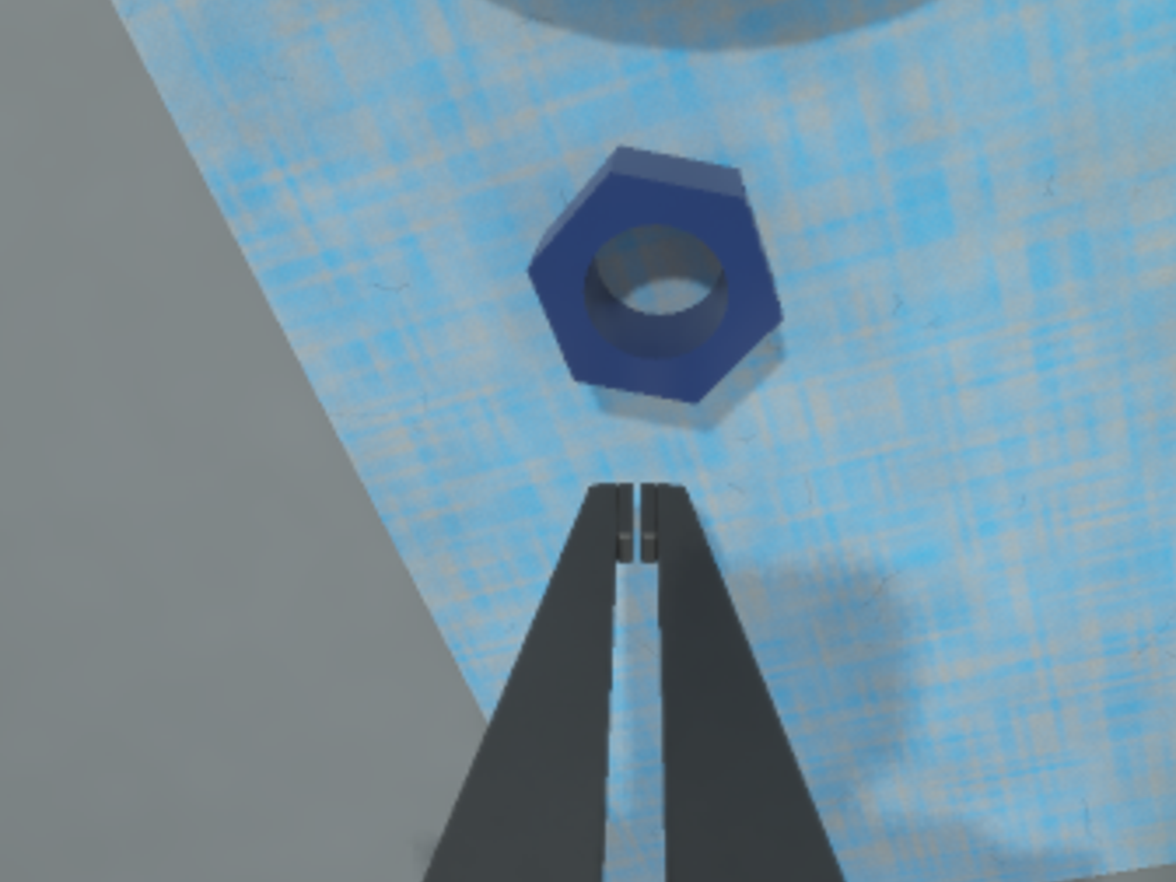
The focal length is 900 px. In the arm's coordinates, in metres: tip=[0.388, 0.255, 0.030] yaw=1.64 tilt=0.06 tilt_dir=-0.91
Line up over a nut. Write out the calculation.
Nut: at (642, 337)
Going straight down, the gripper lands at: (643, 427)
Error right in the picture: about -0.001 m
Error up in the picture: about 0.021 m
Picture right, in the arm's axes = (cos(yaw), sin(yaw)) = (cos(1.64), sin(1.64)) = (-0.069, 0.998)
Picture up, in the arm's axes = (-sin(yaw), cos(yaw)) = (-0.998, -0.069)
Move = error right * picture right + error up * picture up = -0.001 * (-0.069, 0.998) + 0.021 * (-0.998, -0.069) = (-0.021, -0.002) m
Target = tip + move = (0.388, 0.255) + (-0.021, -0.002) = (0.367, 0.253) m
Length of the move = sqrt((-0.021)^2 + (-0.002)^2) = 0.021 m
Lined up already (within 0.02 m)? 0.021 >= 0.02, so no
